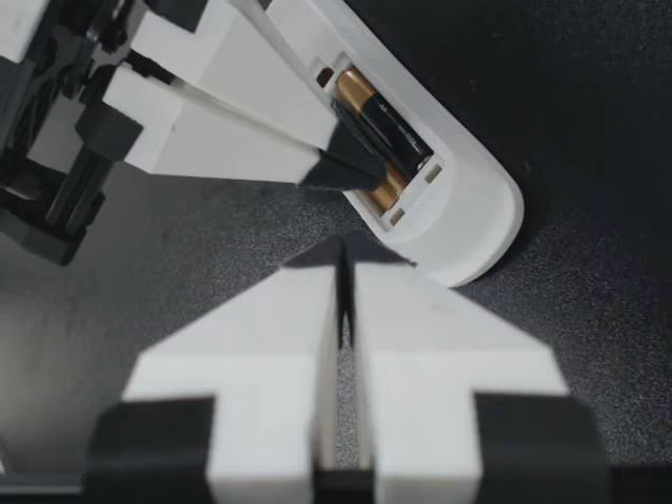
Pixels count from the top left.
Between the point at x=203, y=44 and the battery @ x=387, y=135, the one that comes first in depth is the point at x=203, y=44.
The point at x=175, y=349 is at a depth of 2.8 inches.
When the point at x=603, y=202 and the point at x=555, y=401 are compared by distance to the camera, the closer is the point at x=555, y=401.
The point at x=584, y=133 appears at a camera distance of 8.6 inches.
Going straight from the battery @ x=387, y=135 to the point at x=603, y=202 covers 3.0 inches.
Relative to the camera, the point at x=554, y=137 sits at a depth of 8.8 inches.
In this image, the depth of the point at x=618, y=171 is roughly 8.3 inches.
